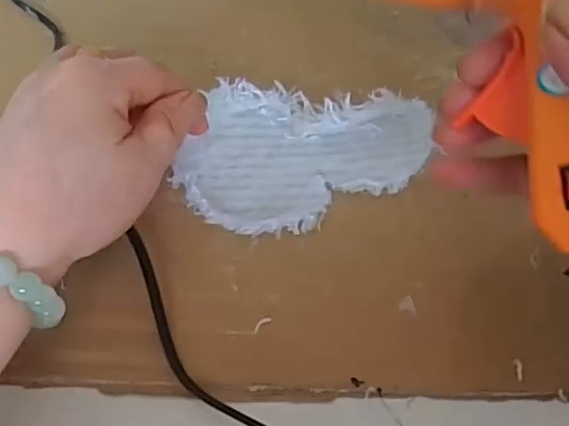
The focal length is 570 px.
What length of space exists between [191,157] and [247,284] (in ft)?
0.26

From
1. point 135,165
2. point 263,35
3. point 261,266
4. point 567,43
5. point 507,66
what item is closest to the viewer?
point 567,43

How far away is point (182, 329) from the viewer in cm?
24.8

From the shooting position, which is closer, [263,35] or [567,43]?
[567,43]

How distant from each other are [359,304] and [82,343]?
0.12 meters

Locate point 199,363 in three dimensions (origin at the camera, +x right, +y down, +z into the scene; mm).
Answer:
(-36, 63, 241)

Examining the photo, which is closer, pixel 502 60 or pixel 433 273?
pixel 502 60

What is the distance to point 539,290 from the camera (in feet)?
0.86

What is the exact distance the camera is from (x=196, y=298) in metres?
0.26

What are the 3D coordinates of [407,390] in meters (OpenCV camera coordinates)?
(0.051, 0.074, 0.240)

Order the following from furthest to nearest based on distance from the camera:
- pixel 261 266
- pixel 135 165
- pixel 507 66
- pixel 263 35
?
pixel 263 35 > pixel 261 266 > pixel 135 165 > pixel 507 66

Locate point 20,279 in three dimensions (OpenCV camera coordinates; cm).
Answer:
(-8.8, 2.2, 19.1)

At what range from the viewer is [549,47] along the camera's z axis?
17.0 cm

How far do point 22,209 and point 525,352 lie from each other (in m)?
0.21

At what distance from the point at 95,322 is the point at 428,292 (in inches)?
5.82

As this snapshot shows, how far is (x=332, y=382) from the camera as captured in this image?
24.0cm

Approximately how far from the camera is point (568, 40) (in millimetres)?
166

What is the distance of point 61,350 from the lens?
0.796 feet

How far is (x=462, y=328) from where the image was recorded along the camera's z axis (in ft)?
0.82

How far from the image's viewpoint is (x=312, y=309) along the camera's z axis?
0.26 meters

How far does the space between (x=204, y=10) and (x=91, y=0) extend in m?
0.07
